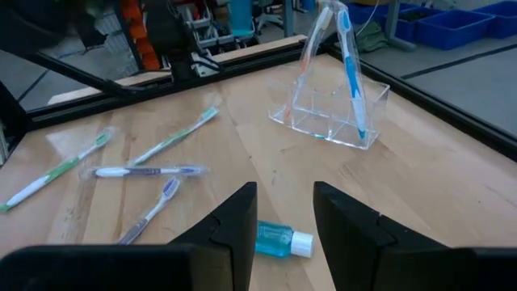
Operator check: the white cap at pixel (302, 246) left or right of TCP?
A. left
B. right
B
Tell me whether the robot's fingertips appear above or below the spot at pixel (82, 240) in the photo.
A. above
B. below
A
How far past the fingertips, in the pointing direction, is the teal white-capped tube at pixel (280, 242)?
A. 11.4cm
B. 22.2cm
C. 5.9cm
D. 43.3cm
A
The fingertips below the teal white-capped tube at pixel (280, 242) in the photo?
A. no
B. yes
A
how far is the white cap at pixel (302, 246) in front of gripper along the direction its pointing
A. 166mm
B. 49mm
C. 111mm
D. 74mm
C
